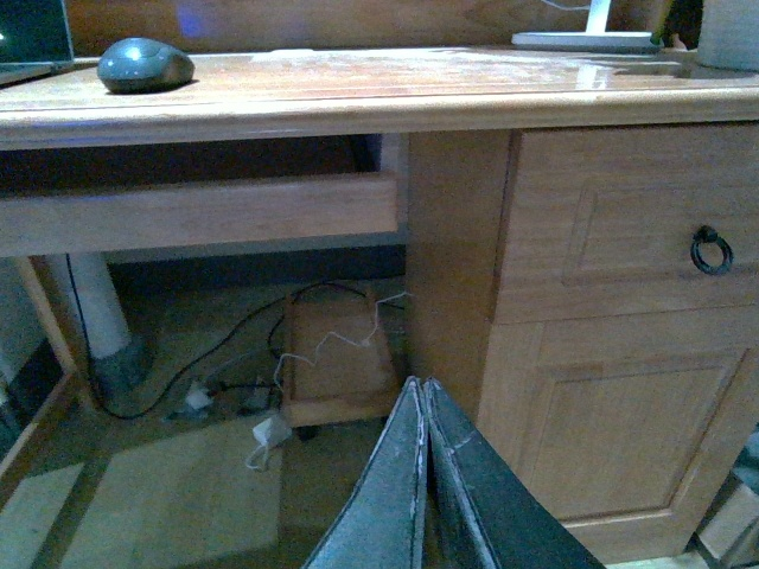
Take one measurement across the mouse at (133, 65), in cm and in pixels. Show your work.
True size ≈ 7.8 cm
Edges: (97, 65), (193, 65)
Size in pixels = 193 - 97 = 96 px
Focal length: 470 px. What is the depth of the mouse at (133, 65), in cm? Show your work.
Depth = focal length × true size / size in pixels = 470 × 7.8 / 96 = 38.2 cm
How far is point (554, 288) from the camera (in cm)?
47.5
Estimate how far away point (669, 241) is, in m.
0.459
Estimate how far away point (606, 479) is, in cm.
66.4
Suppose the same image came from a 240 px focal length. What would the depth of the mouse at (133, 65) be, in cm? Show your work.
Depth = focal length × true size / size in pixels = 240 × 7.8 / 96 = 19.5 cm
